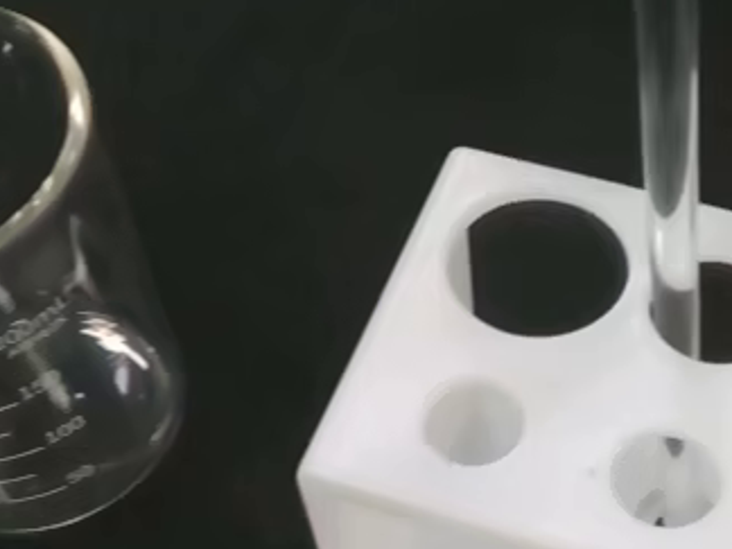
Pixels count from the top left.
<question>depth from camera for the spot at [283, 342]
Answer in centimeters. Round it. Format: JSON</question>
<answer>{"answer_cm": 33}</answer>
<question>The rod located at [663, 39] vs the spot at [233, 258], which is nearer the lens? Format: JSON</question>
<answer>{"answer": "rod located at [663, 39]"}</answer>
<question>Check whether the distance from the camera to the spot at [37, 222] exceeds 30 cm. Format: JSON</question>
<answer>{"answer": false}</answer>
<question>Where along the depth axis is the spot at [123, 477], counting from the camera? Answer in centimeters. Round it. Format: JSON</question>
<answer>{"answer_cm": 31}</answer>
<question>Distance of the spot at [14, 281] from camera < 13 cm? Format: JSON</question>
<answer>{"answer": false}</answer>
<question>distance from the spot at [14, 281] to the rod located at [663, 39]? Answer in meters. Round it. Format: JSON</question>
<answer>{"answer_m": 0.13}</answer>
